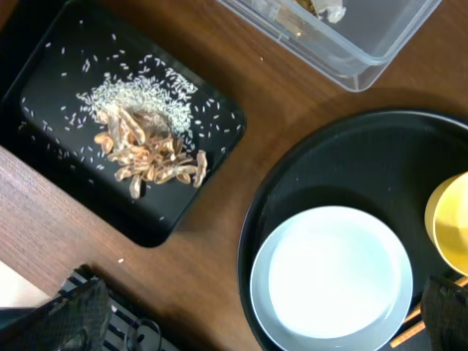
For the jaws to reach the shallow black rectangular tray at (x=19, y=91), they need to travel 29.6cm left, 0.0cm up and 31.5cm forward.
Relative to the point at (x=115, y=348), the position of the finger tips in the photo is higher.
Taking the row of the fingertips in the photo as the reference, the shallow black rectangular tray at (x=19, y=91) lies above it.
